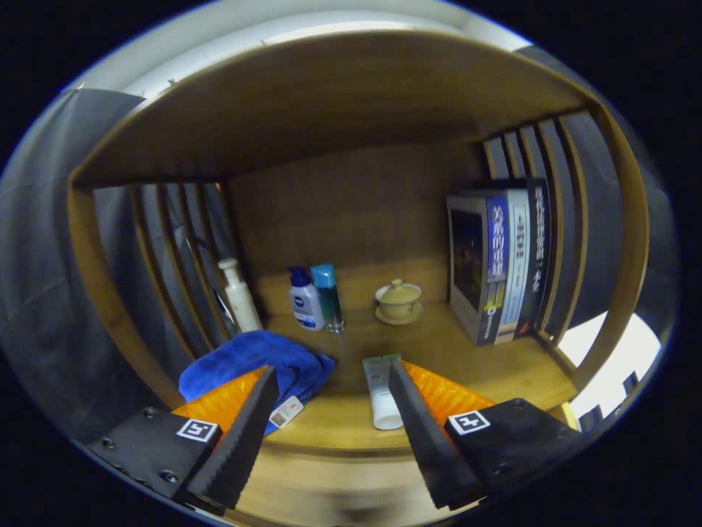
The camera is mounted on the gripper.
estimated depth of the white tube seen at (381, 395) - 22.6cm
